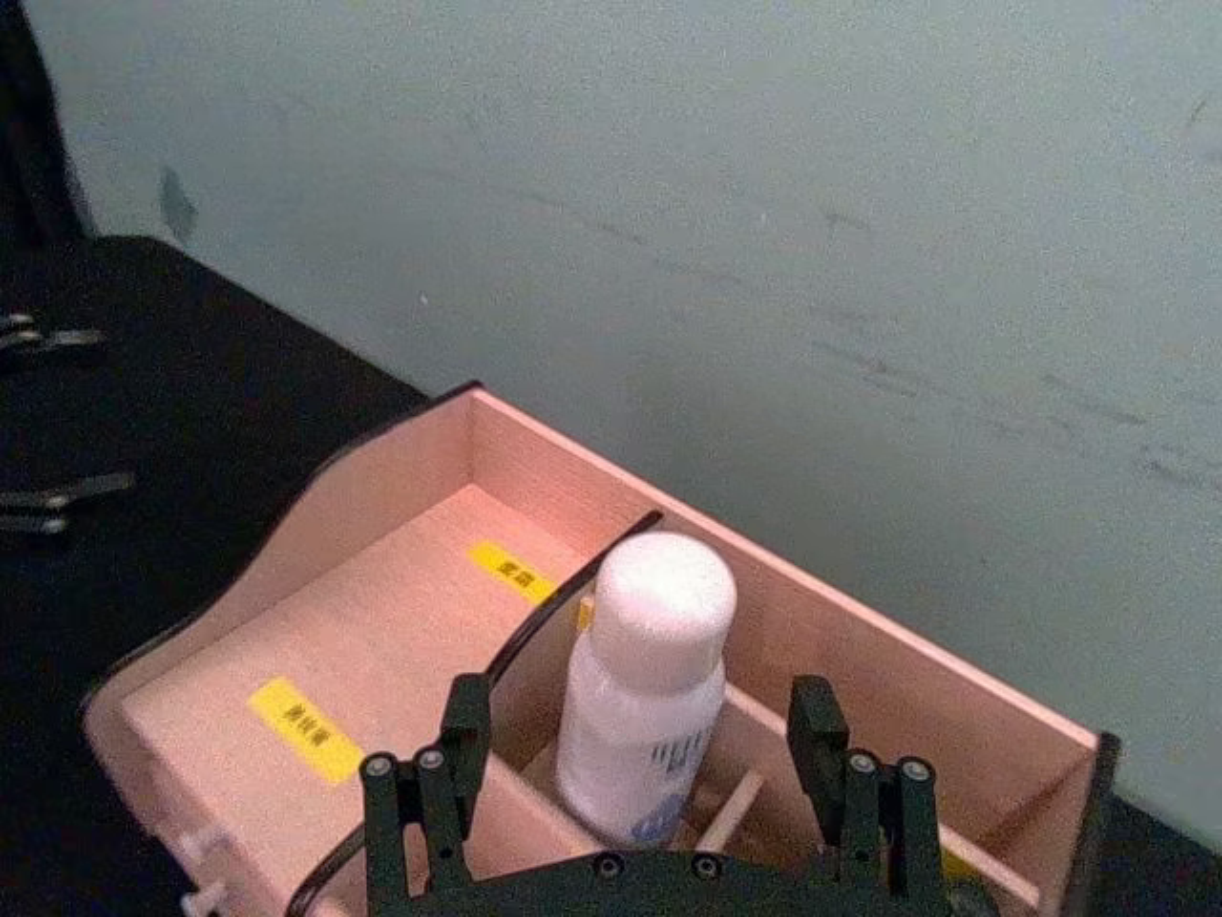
### Before I do anything, I need to know how wide the round white cap is.
About 3.3 centimeters

### What's the depth to the round white cap?
About 18.1 centimeters

